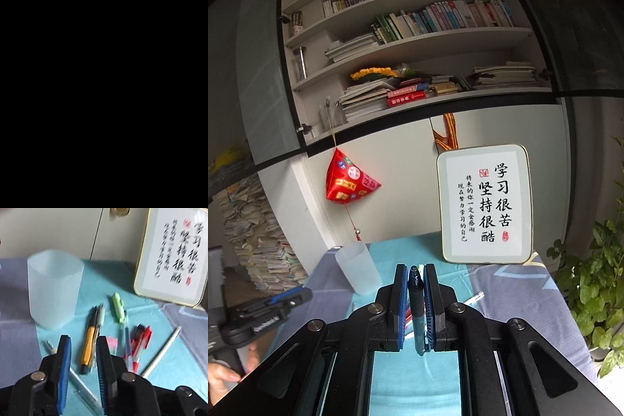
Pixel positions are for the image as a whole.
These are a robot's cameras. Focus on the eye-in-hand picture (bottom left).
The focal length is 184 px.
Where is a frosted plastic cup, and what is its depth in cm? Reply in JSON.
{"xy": [55, 288], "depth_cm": 22.0}
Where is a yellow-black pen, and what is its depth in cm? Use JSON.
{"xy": [89, 345], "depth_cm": 25.3}
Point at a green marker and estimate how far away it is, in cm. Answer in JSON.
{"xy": [118, 307], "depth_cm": 32.6}
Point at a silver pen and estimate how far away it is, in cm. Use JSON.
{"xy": [163, 351], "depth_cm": 27.5}
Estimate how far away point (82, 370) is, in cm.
22.7
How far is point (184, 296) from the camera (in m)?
0.390
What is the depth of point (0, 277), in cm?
34.0
